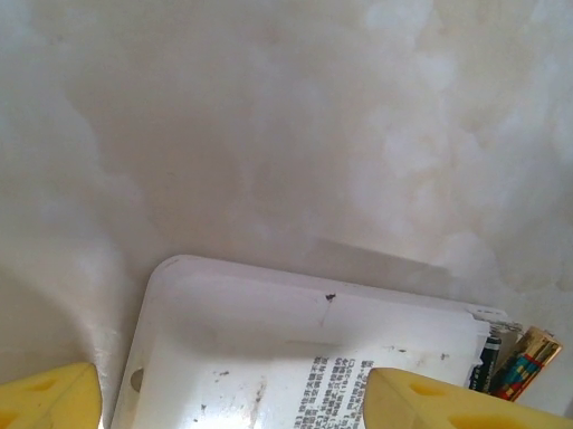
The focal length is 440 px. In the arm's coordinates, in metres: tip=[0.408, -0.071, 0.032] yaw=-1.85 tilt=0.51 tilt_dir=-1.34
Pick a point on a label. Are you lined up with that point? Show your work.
Label: at (327, 421)
Where the gripper would land: (233, 387)
Offset right in the image ≈ 0.024 m
Offset up in the image ≈ -0.015 m
Image right, in the arm's axes = (cos(yaw), sin(yaw)) = (cos(-1.85), sin(-1.85)) = (-0.276, -0.961)
Image up, in the arm's axes = (-sin(yaw), cos(yaw)) = (0.961, -0.276)
Move = offset right × image right + offset up × image up = 0.024 × (-0.276, -0.961) + (-0.015) × (0.961, -0.276) = (-0.021, -0.019) m
New position = tip + move = (0.408, -0.071) + (-0.021, -0.019) = (0.387, -0.090) m
Distance to move = √((-0.021)² + (-0.019)²) = 0.028 m
Lined up (within 0.02 m)? 0.028 ≥ 0.02, so no
